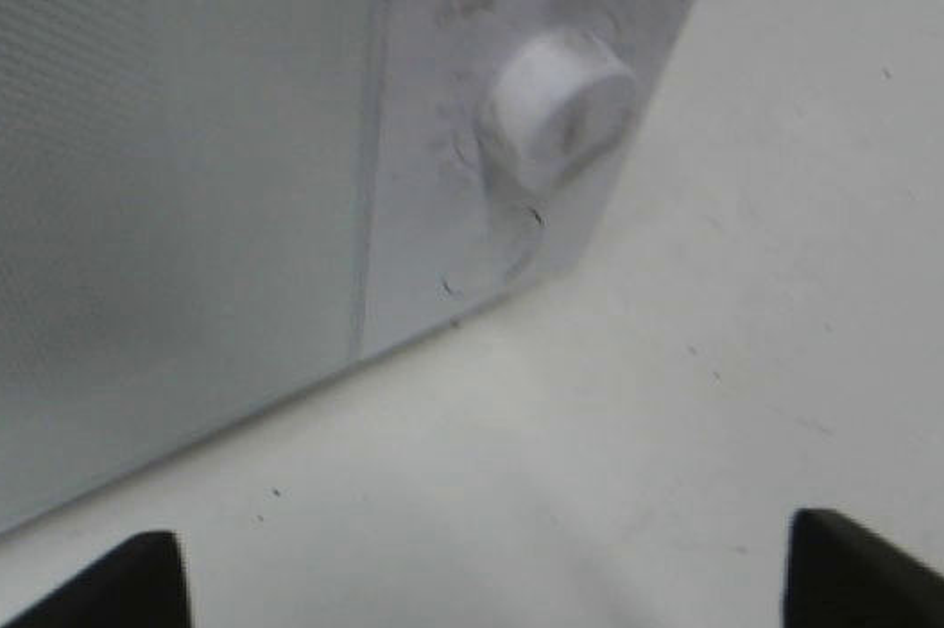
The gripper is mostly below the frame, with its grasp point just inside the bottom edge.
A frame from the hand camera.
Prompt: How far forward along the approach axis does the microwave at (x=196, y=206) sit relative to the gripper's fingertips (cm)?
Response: 8.7 centimeters

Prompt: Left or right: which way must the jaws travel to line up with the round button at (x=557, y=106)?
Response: right

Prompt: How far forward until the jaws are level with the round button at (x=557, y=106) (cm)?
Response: 12.0 centimeters

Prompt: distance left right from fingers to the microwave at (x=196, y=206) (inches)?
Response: 2.4 inches left

